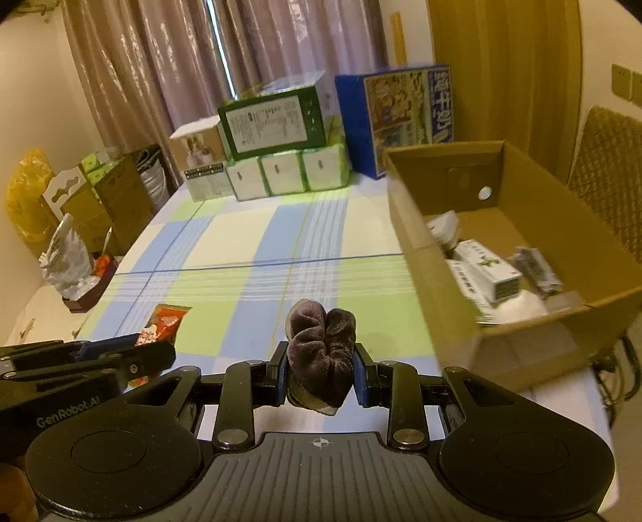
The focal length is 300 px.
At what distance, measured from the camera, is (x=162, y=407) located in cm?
6.2

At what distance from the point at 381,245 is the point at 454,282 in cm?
25.7

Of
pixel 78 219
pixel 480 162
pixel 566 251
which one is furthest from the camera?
pixel 78 219

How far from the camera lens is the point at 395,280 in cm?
39.9

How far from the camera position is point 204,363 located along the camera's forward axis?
353 millimetres

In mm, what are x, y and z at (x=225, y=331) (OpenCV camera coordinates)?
(-125, 72, 388)

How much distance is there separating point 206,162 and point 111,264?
744 mm

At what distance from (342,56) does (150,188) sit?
48.64 inches

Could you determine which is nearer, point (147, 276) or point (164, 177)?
point (147, 276)

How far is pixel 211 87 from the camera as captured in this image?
129.5 centimetres

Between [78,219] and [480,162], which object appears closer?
[480,162]

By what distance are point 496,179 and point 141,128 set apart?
6.245 feet

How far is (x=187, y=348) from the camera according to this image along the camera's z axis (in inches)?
14.75

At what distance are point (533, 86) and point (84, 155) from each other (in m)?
2.38

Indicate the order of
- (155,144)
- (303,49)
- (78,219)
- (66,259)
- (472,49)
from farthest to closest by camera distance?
1. (155,144)
2. (303,49)
3. (78,219)
4. (66,259)
5. (472,49)

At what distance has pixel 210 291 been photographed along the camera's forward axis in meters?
0.45

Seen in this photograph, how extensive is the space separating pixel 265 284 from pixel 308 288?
0.221ft

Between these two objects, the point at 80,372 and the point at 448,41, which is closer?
the point at 80,372

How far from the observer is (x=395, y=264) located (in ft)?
1.38

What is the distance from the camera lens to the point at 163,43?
3.581 ft

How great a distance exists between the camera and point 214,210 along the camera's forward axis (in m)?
0.65

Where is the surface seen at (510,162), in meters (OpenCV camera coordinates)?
(0.305, -0.183, 0.384)

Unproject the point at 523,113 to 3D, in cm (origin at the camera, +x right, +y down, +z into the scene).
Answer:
(57.7, -46.3, 60.9)
